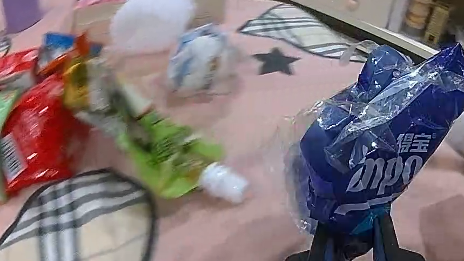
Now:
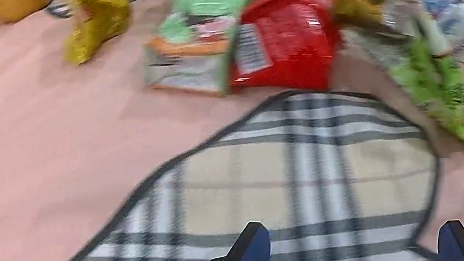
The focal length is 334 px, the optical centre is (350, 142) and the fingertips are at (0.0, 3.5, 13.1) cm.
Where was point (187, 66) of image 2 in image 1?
out of view
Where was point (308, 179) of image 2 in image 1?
out of view
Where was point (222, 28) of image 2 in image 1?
out of view
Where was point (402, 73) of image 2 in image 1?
[125, 140]
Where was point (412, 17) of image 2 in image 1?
[113, 85]
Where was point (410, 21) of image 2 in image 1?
[109, 92]
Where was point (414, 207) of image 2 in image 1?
out of view
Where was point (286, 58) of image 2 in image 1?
[33, 158]
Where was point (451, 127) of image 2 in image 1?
[164, 185]
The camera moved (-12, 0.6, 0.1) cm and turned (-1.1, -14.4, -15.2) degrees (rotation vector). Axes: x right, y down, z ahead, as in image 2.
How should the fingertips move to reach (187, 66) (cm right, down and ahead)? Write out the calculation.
Same point in image 1: out of view, so can't triangulate
Depth by eye ≈ 15.8 cm
Right of the camera ≈ -8.6 cm
Down from the camera ≈ -4.0 cm
Offset = (right, down, depth) − fingertips = (-8.6, -4.0, 15.8) − (0.0, 3.5, 13.1) = (-8.6, -7.5, 2.7) cm
Between the fingers? no
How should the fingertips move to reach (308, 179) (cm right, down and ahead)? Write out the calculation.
Same point in image 1: out of view, so can't triangulate
Depth by eye ≈ 15.3 cm
Right of the camera = (x − centre x) × depth / focal length = (308 − 350) × 15.3 / 334 = -1.9 cm
Down from the camera = (y − centre y) × depth / focal length = (179 − 142) × 15.3 / 334 = 1.7 cm
Offset = (right, down, depth) − fingertips = (-1.9, 1.7, 15.3) − (0.0, 3.5, 13.1) = (-1.9, -1.8, 2.2) cm
Between the fingers? no
